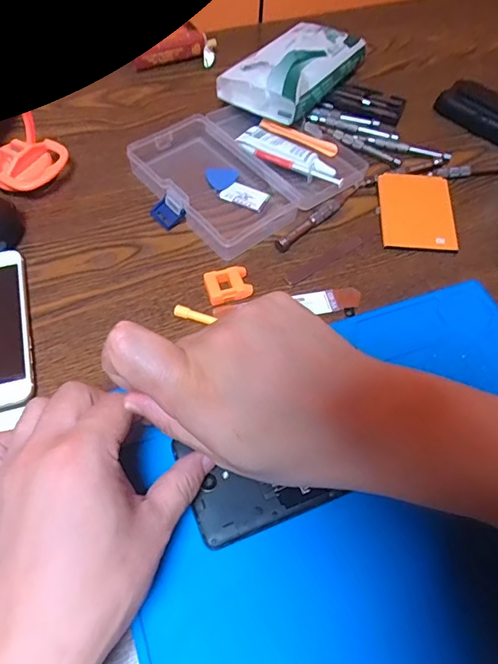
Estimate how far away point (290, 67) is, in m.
0.487
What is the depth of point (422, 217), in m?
0.432
